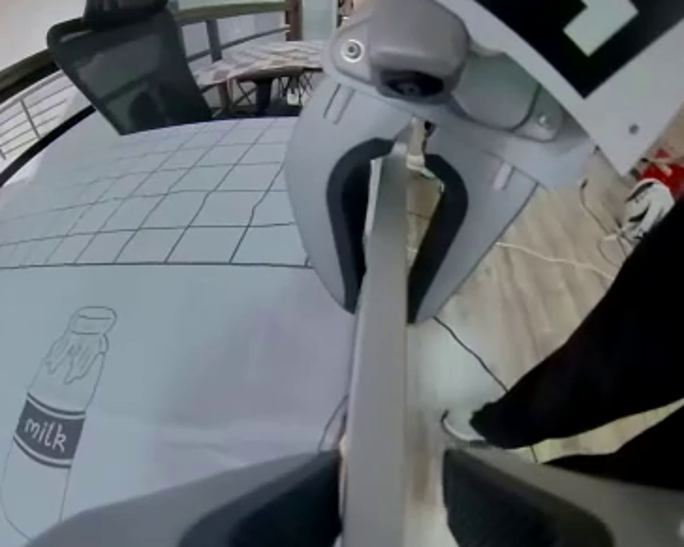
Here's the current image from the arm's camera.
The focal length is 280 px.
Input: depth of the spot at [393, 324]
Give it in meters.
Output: 0.108
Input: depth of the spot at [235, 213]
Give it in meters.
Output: 0.296
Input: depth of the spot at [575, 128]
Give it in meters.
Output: 0.070
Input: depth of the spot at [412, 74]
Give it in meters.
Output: 0.072
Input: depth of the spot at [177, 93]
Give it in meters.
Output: 0.826
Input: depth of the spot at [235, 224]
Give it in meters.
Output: 0.283
